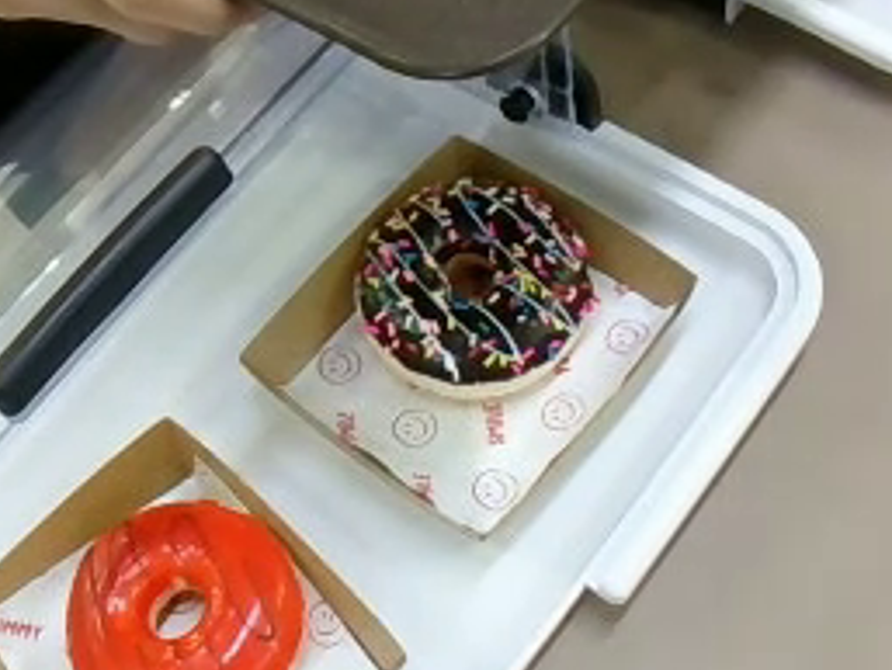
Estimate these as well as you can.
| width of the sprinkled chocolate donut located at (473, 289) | 4 inches. |
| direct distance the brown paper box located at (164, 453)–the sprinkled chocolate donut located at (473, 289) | 5 inches. |
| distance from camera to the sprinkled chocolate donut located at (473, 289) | 20 inches. |
